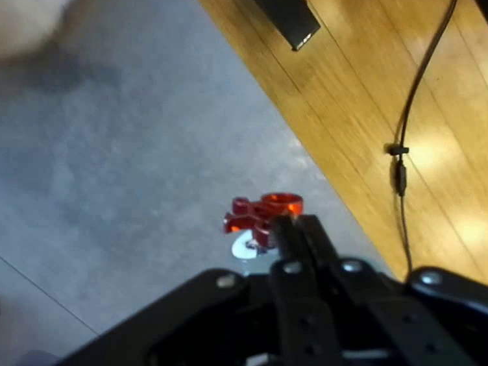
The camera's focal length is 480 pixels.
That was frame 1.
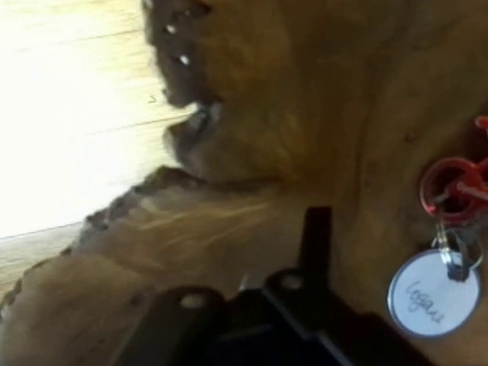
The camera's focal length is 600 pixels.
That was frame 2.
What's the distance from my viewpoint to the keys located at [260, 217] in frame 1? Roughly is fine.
177 mm
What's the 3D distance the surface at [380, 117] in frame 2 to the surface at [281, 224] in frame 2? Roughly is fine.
45 mm
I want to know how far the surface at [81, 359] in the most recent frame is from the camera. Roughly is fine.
162 mm
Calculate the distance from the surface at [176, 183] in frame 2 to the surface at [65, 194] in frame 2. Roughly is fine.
952 mm
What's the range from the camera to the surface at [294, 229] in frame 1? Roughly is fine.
159 mm
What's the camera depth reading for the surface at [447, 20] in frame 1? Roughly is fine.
1270 mm
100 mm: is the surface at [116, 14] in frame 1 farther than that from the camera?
Yes
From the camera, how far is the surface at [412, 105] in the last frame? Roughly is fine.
175 mm
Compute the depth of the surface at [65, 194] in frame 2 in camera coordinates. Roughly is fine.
1056 mm
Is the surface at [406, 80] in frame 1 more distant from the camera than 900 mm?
Yes
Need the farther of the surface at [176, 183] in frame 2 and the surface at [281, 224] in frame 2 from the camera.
The surface at [281, 224] in frame 2
